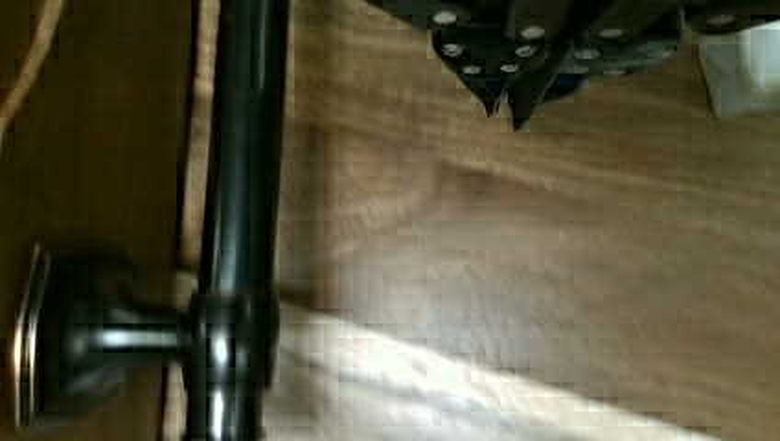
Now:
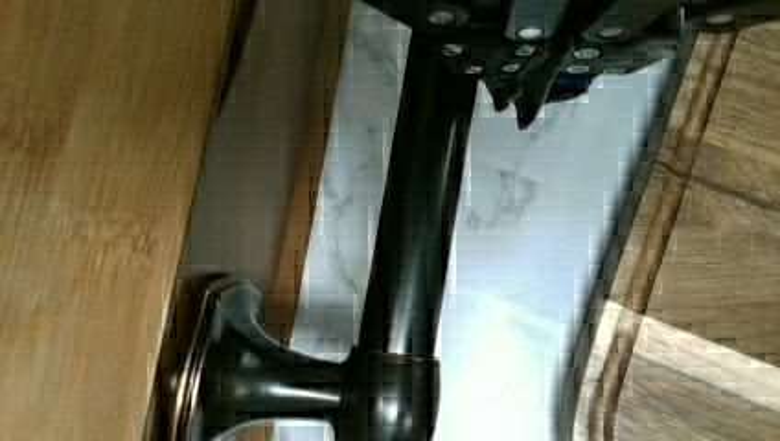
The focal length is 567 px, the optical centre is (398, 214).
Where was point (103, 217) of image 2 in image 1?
out of view
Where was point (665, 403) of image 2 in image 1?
hidden
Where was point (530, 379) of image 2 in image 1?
out of view
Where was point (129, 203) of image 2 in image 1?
out of view
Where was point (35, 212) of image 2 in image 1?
out of view
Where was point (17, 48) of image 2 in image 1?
out of view
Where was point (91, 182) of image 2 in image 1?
out of view
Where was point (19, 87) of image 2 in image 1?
out of view
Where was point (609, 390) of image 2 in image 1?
hidden
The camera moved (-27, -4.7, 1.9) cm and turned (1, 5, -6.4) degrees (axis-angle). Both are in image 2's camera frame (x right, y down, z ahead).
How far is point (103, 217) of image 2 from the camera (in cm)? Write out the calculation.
Match in image 1: out of view, so can't triangulate
Depth by eye: about 11.0 cm
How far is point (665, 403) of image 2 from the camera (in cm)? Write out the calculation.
Match in image 1: hidden, so can't triangulate
Depth by eye: about 21.0 cm
